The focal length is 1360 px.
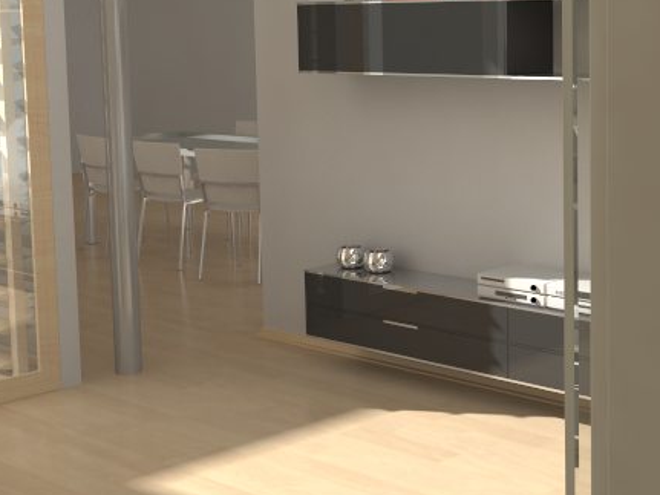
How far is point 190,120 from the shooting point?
13.4 m

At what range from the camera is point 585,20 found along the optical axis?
0.38m

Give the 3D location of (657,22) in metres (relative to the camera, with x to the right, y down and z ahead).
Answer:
(0.09, -0.06, 0.36)

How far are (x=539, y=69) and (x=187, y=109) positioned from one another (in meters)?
8.41

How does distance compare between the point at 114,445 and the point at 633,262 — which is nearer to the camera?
the point at 633,262

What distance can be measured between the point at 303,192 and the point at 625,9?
622 centimetres

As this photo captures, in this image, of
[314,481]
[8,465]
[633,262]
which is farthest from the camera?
[8,465]

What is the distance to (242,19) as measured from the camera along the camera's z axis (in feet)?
41.4

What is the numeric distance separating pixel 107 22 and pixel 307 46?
0.88 m

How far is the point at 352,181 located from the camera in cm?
632

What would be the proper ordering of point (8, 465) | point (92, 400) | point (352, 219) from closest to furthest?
point (8, 465) → point (92, 400) → point (352, 219)

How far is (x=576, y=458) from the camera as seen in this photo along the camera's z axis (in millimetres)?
403

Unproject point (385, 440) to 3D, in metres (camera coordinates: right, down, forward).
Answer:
(0.21, 0.73, 5.21)

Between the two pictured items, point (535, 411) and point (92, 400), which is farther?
point (92, 400)

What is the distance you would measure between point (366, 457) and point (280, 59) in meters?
2.31

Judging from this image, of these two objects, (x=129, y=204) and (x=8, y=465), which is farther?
(x=129, y=204)

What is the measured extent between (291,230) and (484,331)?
5.04 ft

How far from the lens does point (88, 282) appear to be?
8.46 m

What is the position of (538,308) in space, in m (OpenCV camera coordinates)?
(0.81, 0.24, 5.24)

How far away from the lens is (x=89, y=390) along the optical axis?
6.06m

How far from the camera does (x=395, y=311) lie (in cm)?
580

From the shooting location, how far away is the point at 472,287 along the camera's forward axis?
18.7 feet

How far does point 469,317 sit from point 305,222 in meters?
1.36
